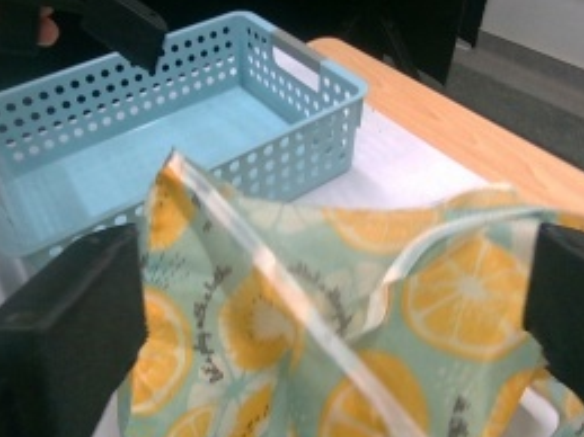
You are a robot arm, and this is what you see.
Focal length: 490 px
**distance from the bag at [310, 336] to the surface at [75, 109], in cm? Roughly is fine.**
About 40 cm.

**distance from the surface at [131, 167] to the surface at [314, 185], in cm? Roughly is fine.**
About 18 cm.

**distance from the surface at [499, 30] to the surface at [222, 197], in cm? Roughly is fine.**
About 186 cm.

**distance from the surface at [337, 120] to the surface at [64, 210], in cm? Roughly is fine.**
About 25 cm.

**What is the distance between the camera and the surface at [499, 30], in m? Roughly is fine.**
Depth: 1.76 m.

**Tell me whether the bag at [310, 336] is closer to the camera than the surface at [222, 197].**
yes

